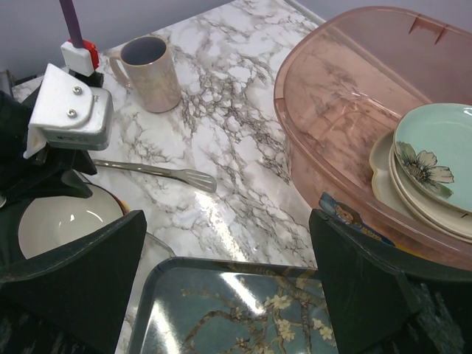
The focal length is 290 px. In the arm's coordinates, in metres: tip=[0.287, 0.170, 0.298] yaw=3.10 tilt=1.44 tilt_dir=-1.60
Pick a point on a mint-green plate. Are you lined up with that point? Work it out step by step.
Mint-green plate: at (433, 136)
Where the gripper would land if it went straight down: (242, 305)
Offset right in the image: about 0.292 m
Offset up in the image: about 0.220 m
Image right, in the arm's axes = (cos(yaw), sin(yaw)) = (cos(3.10), sin(3.10)) = (-0.999, 0.042)
Image up, in the arm's axes = (-sin(yaw), cos(yaw)) = (-0.042, -0.999)
Move = offset right * image right + offset up * image up = 0.292 * (-0.999, 0.042) + 0.220 * (-0.042, -0.999) = (-0.301, -0.208) m
Target = tip + move = (0.287, 0.170) + (-0.301, -0.208) = (-0.014, -0.038) m
Distance to move = sqrt((-0.301)^2 + (-0.208)^2) = 0.366 m
Lined up (within 0.02 m)? 0.366 >= 0.02, so no
